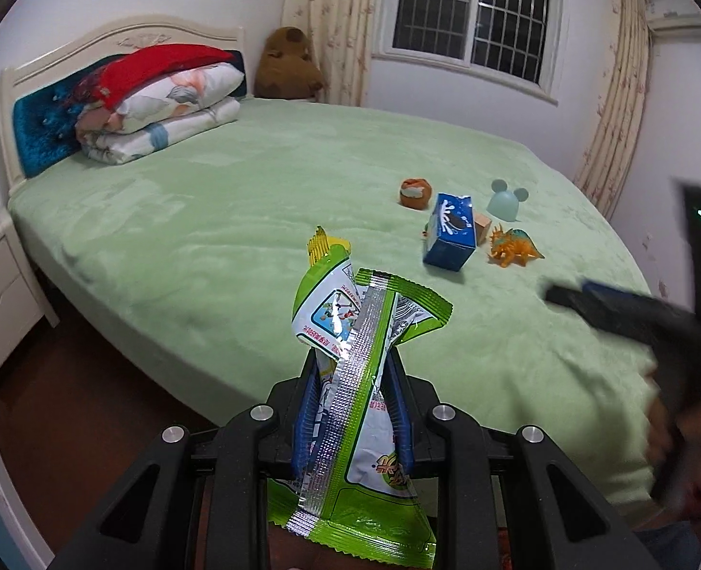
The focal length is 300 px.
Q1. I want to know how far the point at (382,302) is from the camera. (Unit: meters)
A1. 0.118

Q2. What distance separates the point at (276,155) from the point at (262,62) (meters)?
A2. 1.856

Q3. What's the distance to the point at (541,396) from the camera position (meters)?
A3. 0.208

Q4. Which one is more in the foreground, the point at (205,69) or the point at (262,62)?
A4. point at (205,69)

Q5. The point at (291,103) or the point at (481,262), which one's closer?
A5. point at (481,262)

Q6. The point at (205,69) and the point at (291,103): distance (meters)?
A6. 0.775

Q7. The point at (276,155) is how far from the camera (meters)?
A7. 0.686

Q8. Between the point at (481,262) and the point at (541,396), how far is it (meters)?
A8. 0.201

